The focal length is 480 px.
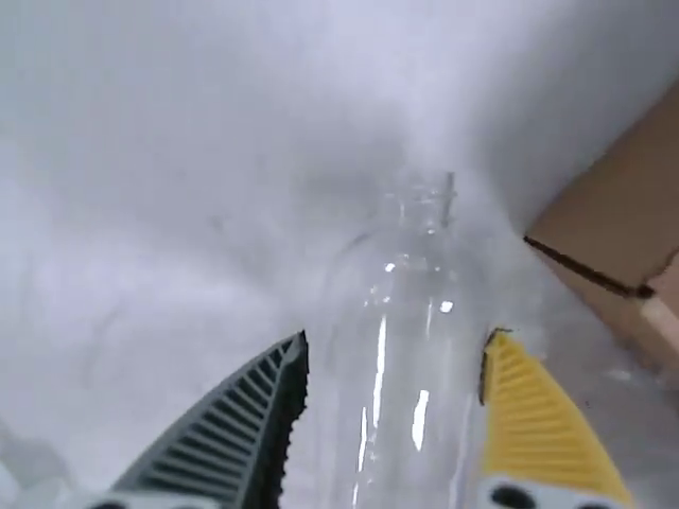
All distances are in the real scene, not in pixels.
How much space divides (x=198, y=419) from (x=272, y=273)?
0.059 metres

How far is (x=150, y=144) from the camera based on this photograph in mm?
132

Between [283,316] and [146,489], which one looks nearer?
[146,489]

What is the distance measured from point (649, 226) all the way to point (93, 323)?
0.149 metres

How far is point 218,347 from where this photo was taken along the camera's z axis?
0.150m

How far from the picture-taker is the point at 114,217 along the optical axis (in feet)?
0.447

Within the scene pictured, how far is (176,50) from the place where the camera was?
0.412 ft

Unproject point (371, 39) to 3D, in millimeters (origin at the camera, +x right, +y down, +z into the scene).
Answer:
(8, -58, 129)

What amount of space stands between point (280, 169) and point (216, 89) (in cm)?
2.7

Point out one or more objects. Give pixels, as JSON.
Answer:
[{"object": "clear bottle", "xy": [414, 286]}]

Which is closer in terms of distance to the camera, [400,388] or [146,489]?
[146,489]

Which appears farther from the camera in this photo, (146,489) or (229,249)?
(229,249)

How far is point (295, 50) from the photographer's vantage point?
0.420 ft

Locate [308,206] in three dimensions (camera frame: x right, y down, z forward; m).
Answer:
(-0.010, -0.015, 0.140)

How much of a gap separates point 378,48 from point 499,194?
5.5 centimetres

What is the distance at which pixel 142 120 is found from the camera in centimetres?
13.0

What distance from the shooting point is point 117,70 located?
126 mm

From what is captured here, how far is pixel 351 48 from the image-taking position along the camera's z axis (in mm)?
129
